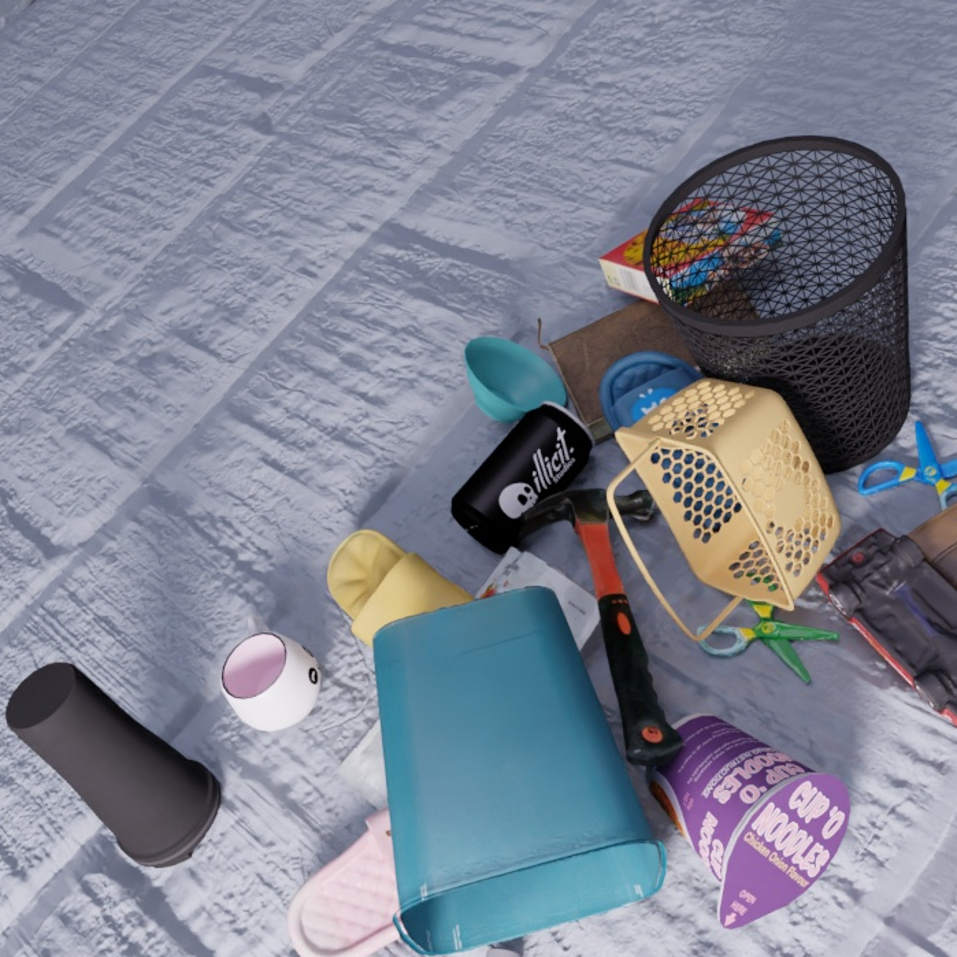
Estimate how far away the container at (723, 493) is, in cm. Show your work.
Edges: (682, 389), (788, 610)
True size parallel to the image plane ≈ 20.7 cm
Apparent size = √((788 − 682)² + (610 − 389)²) = 245 px
Focal length ≈ 1260 px
Distance from the camera = focal length × true size ÷ apparent size = 1260 × 20.7 ÷ 245 = 106.5 cm
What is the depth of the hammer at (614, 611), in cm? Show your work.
Edges: (597, 488), (632, 764)
True size parallel to the image plane ≈ 23.8 cm
Apparent size = √((632 − 597)² + (764 − 488)²) = 278 px
Distance from the camera = focal length × true size ÷ apparent size = 1260 × 23.8 ÷ 278 = 107.9 cm
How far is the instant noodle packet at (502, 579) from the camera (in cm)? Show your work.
Edges: (565, 575), (381, 808)
True size parallel to the image plane ≈ 27.0 cm
Apparent size = √((565 − 381)² + (808 − 575)²) = 297 px
Distance from the camera = focal length × true size ÷ apparent size = 1260 × 27.0 ÷ 297 = 114.5 cm
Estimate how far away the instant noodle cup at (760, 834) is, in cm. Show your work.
Edges: (693, 715), (792, 902)
True size parallel to the image plane ≈ 16.2 cm
Apparent size = √((792 − 693)² + (902 − 715)²) = 212 px
Distance from the camera = focal length × true size ÷ apparent size = 1260 × 16.2 ÷ 212 = 96.3 cm
